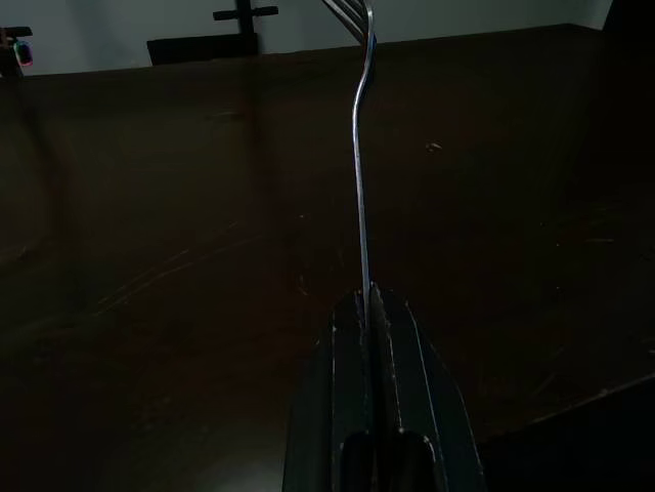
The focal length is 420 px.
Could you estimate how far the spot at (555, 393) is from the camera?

182 mm

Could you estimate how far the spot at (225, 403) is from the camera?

181 mm

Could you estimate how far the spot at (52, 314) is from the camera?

226 mm

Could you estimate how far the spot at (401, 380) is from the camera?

74 mm

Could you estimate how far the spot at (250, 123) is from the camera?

449 mm

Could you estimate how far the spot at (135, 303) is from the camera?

231 mm

